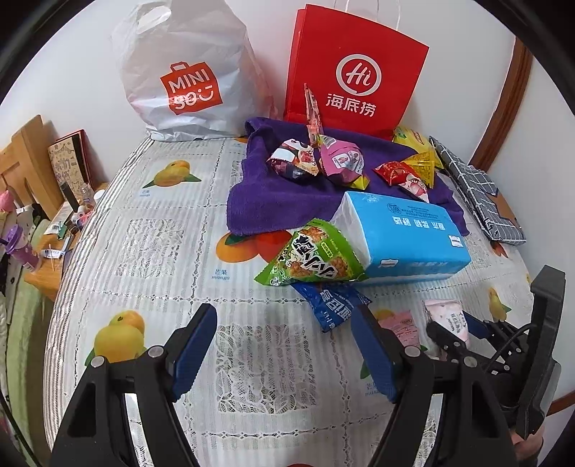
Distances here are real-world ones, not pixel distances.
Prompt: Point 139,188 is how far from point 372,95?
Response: 0.414 meters.

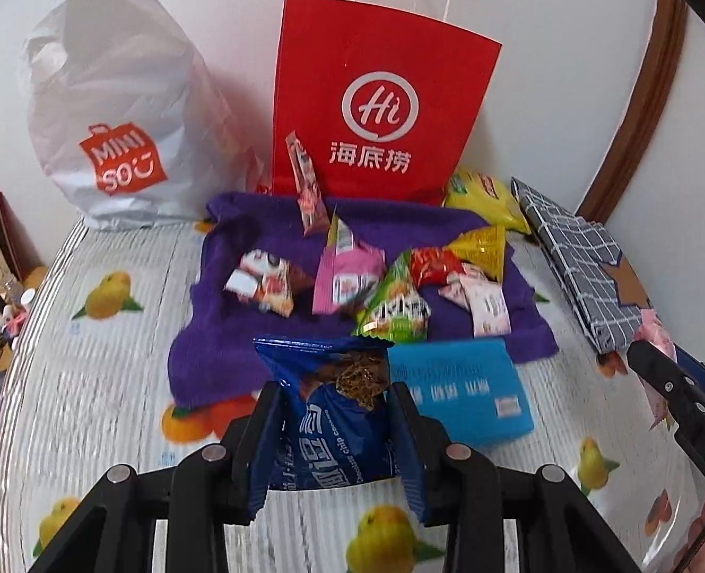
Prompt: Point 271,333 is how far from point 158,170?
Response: 0.211 meters.

